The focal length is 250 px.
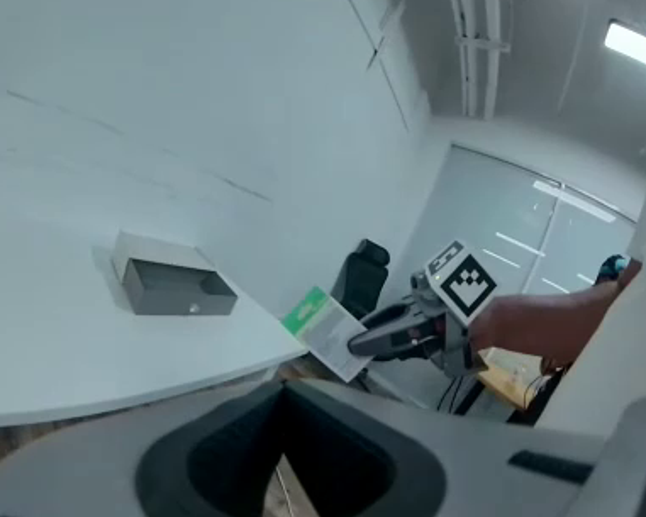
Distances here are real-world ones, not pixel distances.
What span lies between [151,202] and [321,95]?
90.5cm

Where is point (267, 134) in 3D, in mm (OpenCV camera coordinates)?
(-215, -505, 958)

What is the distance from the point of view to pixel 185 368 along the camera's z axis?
1.142 ft

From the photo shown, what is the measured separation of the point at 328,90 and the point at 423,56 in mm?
1419

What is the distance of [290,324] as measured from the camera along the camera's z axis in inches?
12.98

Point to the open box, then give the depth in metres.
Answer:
(175,282), 0.575 metres

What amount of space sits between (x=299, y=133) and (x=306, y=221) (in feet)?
1.631

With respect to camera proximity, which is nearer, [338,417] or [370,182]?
[338,417]

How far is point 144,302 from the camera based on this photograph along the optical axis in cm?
39.6

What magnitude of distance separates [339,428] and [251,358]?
0.449 m

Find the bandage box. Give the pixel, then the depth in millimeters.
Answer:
(319, 329), 330 millimeters

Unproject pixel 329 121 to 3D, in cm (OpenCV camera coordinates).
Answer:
(5.0, -70.6, 123.2)

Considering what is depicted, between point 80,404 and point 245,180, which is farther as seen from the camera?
point 245,180

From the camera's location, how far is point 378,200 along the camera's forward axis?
2.173 meters

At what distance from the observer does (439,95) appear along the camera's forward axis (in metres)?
2.420

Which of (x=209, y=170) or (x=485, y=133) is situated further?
(x=485, y=133)

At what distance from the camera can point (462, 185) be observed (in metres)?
2.304

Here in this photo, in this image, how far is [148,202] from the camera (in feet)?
2.242

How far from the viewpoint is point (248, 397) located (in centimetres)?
8.7
